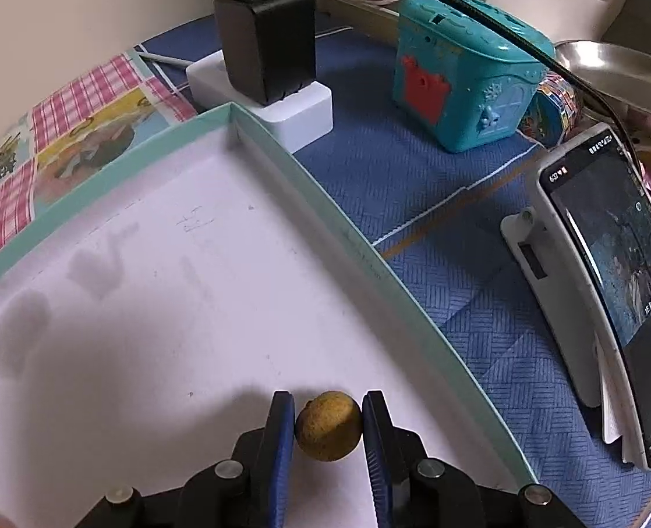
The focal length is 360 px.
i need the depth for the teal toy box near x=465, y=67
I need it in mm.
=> 157 millimeters.
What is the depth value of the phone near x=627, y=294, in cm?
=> 10.9 centimeters.
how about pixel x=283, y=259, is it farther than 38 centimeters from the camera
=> No.
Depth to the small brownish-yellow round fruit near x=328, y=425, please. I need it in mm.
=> 106 millimeters.
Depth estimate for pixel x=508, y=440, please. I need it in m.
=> 0.100 meters.
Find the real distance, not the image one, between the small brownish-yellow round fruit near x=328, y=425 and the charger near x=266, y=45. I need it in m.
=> 0.173 meters.
